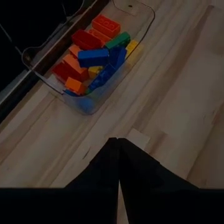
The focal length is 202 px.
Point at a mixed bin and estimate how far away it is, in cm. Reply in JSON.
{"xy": [94, 59], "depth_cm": 43.7}
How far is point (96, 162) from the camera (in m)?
0.077
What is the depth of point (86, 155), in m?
0.417
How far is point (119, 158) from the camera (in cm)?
8.2
